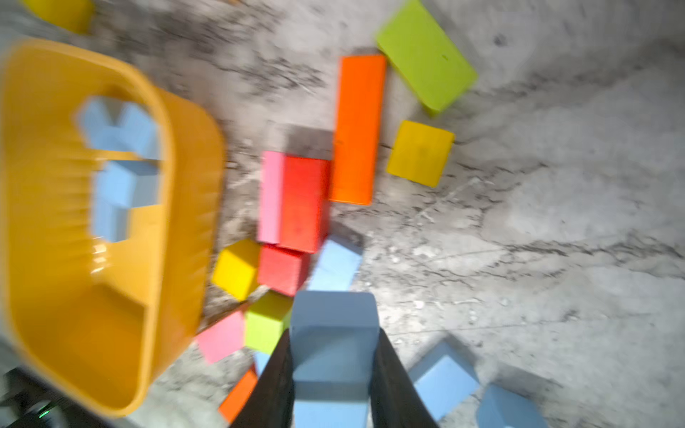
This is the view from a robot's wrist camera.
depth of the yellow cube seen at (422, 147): 14 cm.
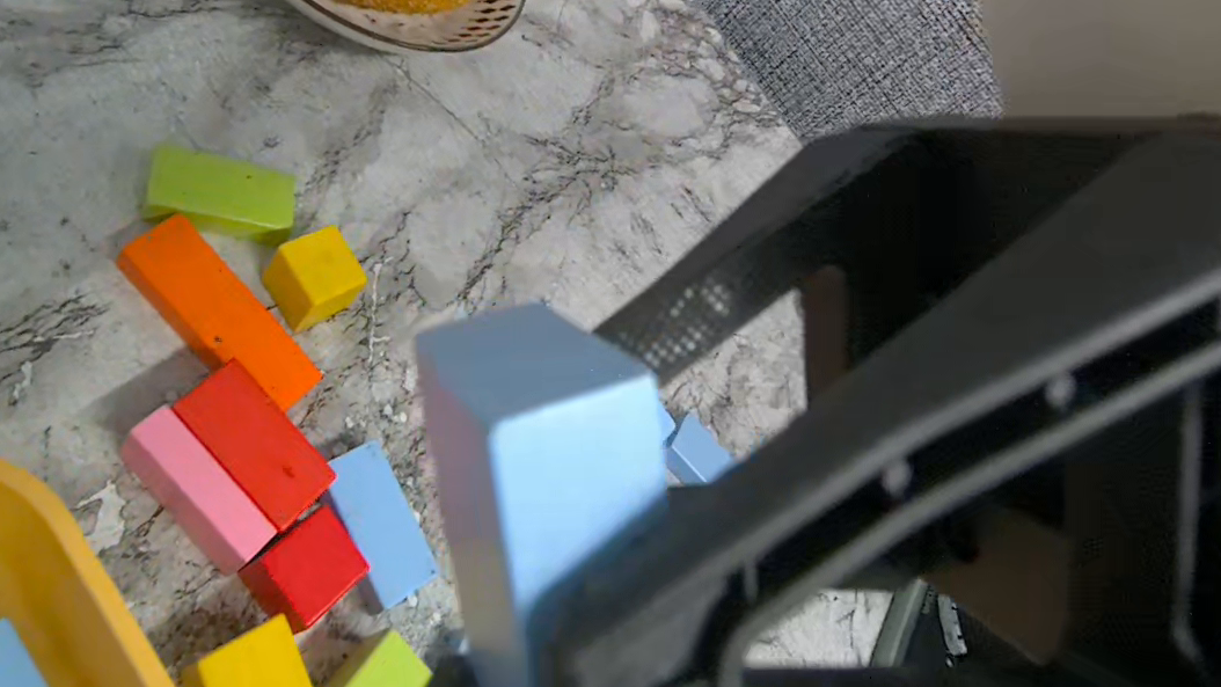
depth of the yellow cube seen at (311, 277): 33 cm.
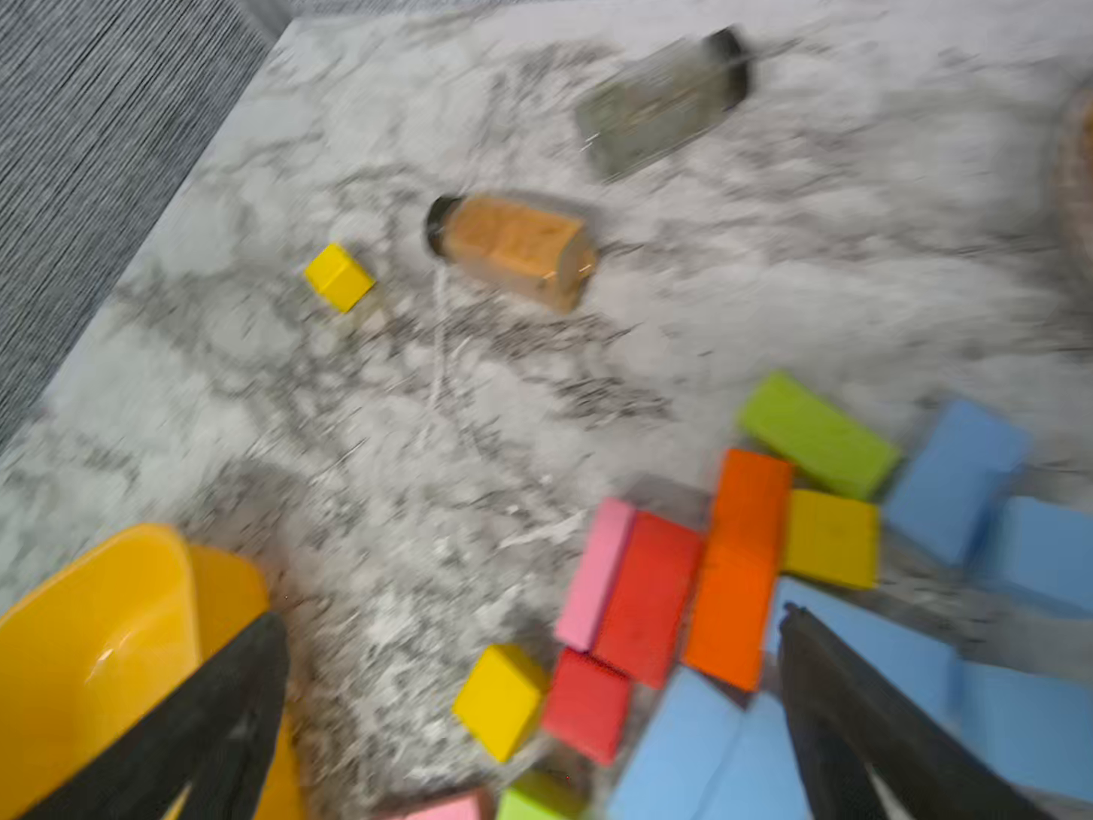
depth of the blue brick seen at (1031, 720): 17 cm.
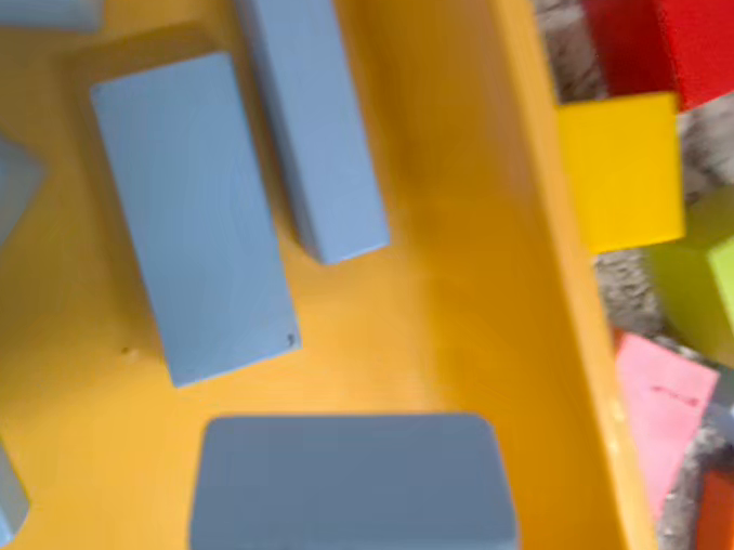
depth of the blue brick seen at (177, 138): 14 cm.
